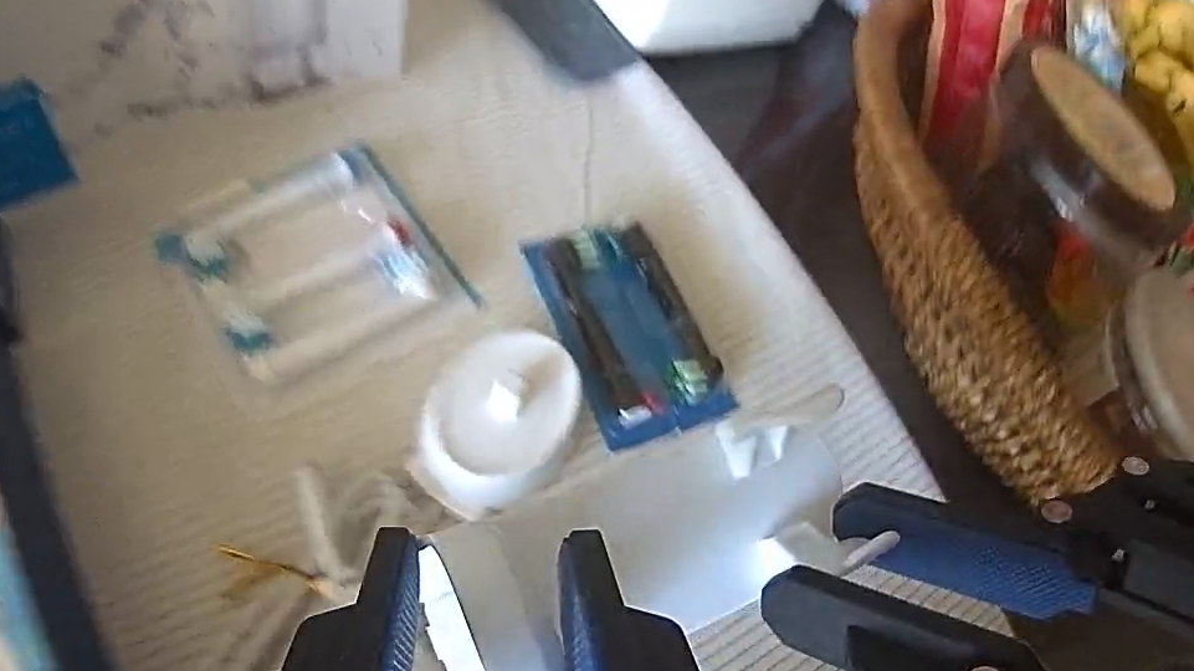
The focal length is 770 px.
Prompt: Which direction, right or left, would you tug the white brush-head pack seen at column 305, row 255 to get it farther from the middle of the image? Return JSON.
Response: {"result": "left"}

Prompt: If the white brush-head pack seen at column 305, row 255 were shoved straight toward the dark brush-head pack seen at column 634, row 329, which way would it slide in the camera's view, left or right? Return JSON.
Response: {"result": "right"}

